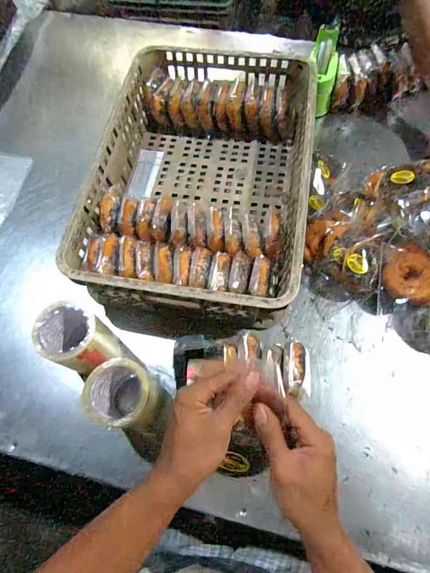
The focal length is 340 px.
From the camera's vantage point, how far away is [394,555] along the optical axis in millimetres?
511

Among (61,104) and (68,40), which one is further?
(68,40)

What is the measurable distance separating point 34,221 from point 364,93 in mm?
845

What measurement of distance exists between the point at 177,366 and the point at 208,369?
0.655ft

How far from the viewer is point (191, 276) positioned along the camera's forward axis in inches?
24.08

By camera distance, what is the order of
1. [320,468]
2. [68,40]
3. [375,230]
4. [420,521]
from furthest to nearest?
1. [68,40]
2. [375,230]
3. [420,521]
4. [320,468]

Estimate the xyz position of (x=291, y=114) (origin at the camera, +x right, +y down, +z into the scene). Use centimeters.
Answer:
(17.9, -40.5, 79.8)

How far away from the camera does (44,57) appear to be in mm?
1009

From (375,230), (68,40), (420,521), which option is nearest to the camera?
(420,521)

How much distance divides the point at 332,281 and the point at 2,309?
26.66 inches

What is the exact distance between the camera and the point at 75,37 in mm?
1030

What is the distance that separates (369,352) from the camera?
2.094 feet

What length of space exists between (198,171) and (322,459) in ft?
2.224

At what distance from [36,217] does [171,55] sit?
497 mm

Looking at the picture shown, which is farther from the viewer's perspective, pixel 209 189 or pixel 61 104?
pixel 61 104

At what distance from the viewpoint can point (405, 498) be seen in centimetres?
54.3

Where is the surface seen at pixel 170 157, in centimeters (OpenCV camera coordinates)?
(-10.8, -31.9, 83.6)

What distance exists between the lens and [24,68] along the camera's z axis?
0.980 meters

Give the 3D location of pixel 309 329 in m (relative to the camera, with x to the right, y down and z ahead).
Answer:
(0.184, 0.083, 0.658)

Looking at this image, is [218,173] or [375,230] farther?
[218,173]

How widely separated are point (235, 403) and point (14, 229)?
2.284 feet

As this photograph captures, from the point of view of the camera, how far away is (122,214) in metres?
0.671

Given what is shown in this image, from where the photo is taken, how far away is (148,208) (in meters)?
0.675
